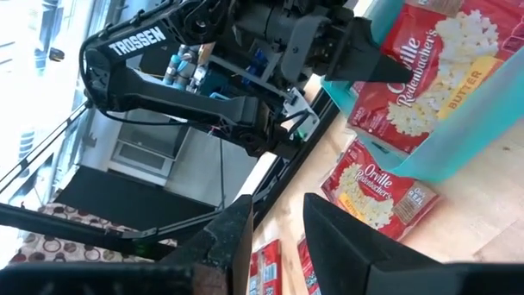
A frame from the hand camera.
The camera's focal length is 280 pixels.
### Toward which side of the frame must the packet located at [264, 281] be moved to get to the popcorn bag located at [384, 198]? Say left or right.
right

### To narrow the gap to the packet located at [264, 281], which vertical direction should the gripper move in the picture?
down

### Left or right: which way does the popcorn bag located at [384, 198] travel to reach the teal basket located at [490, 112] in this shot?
right

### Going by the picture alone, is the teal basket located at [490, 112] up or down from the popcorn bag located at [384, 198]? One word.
up

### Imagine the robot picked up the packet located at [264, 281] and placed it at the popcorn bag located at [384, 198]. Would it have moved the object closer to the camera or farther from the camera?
closer

